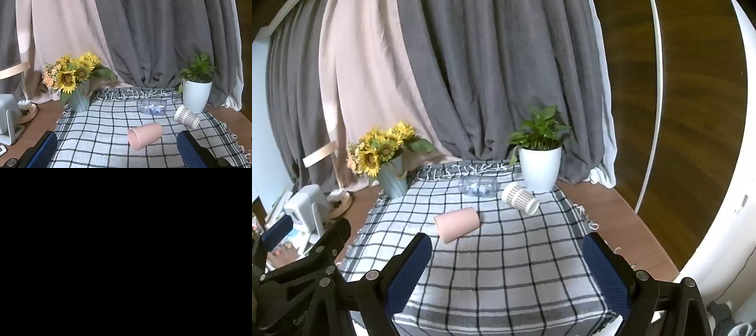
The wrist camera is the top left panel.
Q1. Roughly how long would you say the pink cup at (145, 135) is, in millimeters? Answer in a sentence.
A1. Lengthwise, the pink cup at (145, 135) comes in at around 119 millimeters.

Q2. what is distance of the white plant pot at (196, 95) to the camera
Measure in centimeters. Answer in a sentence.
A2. From the viewpoint of this photo, the white plant pot at (196, 95) is 54.6 centimeters away.

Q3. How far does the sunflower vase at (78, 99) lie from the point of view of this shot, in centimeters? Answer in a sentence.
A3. In camera coordinates, the sunflower vase at (78, 99) has a depth of 64.5 centimeters.

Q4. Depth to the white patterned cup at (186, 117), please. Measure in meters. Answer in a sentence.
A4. The range from the camera to the white patterned cup at (186, 117) is 0.493 meters.

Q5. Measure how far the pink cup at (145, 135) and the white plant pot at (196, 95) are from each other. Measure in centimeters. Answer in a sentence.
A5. In the real scene, the pink cup at (145, 135) and the white plant pot at (196, 95) are separated by 29.8 centimeters, point to point.

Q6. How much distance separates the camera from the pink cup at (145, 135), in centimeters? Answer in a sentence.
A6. In camera coordinates, the pink cup at (145, 135) has a depth of 42.3 centimeters.

